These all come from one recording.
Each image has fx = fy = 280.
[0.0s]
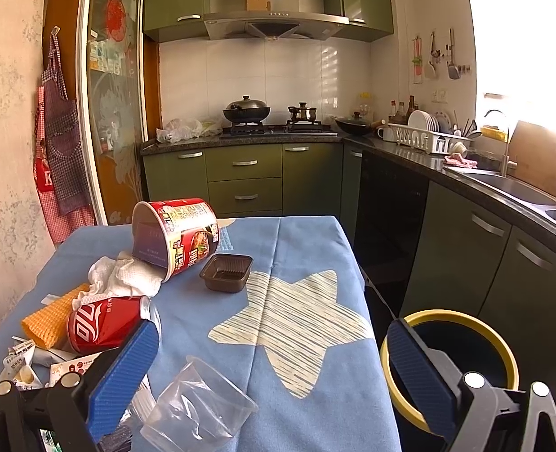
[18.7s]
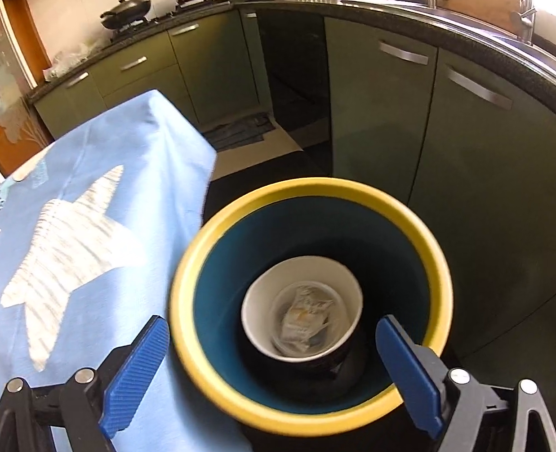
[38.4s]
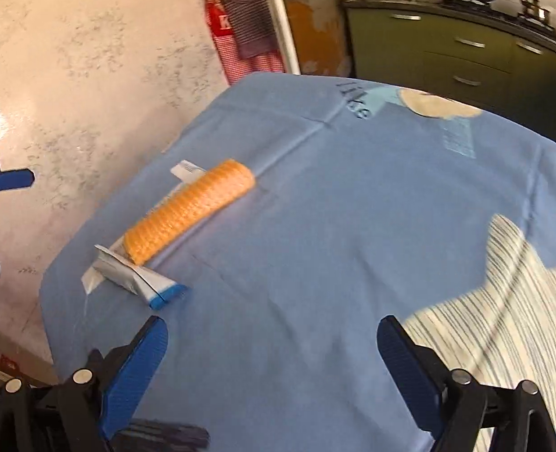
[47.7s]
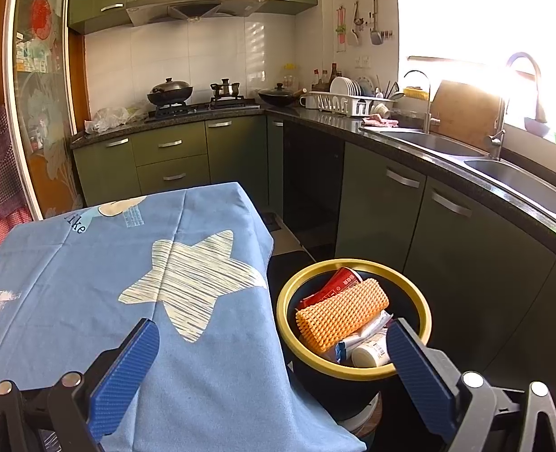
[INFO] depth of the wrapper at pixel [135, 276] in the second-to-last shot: 21 centimetres
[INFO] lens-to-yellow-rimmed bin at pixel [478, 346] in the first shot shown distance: 34 centimetres
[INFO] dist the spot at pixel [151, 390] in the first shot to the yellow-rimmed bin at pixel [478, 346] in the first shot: 48 centimetres
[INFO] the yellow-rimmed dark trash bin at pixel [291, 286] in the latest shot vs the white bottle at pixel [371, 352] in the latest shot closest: the white bottle
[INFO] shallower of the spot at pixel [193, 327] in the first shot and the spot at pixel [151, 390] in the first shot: the spot at pixel [151, 390] in the first shot
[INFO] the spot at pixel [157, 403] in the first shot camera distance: 21 centimetres
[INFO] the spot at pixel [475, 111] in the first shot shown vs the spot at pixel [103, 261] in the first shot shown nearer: the spot at pixel [103, 261] in the first shot shown
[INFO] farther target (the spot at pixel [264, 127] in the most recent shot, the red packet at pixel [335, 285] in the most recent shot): the spot at pixel [264, 127] in the most recent shot
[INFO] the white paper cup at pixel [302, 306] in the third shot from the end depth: 35 centimetres
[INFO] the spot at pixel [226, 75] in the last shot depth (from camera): 194 centimetres
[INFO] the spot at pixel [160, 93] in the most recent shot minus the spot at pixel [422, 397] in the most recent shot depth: 145 centimetres
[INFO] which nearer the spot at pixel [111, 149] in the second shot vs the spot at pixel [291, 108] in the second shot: the spot at pixel [111, 149] in the second shot
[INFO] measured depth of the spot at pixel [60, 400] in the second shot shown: 5 centimetres
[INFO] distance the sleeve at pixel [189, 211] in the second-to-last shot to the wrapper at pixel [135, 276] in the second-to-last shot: 8 centimetres
